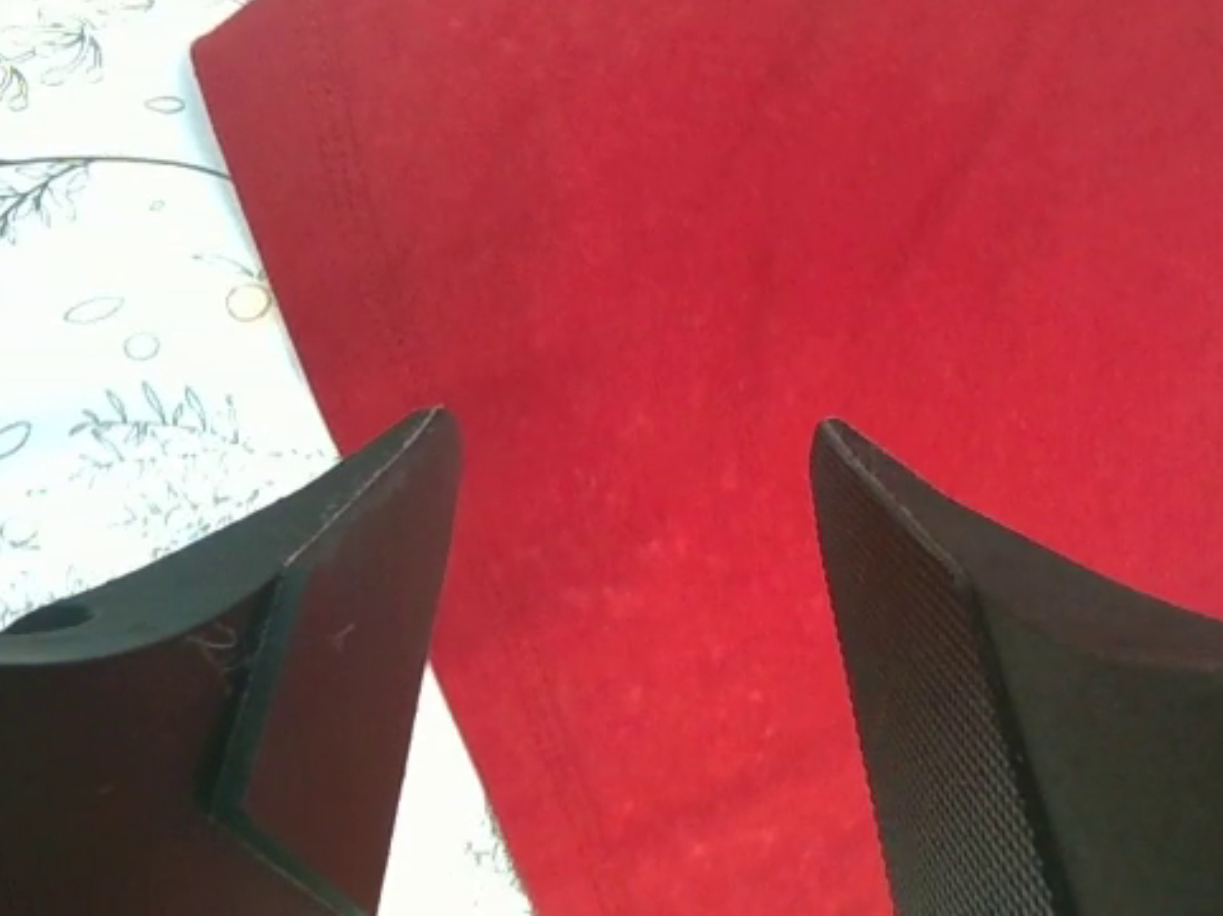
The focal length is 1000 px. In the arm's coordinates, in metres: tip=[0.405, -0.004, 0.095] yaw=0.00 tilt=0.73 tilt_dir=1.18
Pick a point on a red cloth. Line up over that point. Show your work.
Red cloth: pixel (962, 77)
Spot straight below the gripper: (514, 323)
Offset right in the picture ≈ 0.111 m
Offset up in the picture ≈ 0.055 m
Picture right, in the arm's axes = (cos(yaw), sin(yaw)) = (cos(0.00), sin(0.00)) = (1.000, 0.000)
Picture up, in the arm's axes = (-sin(yaw), cos(yaw)) = (0.000, 1.000)
Move = offset right × picture right + offset up × picture up = 0.111 × (1.000, 0.000) + 0.055 × (0.000, 1.000) = (0.111, 0.055) m
Target = tip + move = (0.405, -0.004) + (0.111, 0.055) = (0.516, 0.051) m
Distance to move = √(0.111² + 0.055²) = 0.124 m
Lined up already (within 0.02 m)? 0.124 ≥ 0.02, so no
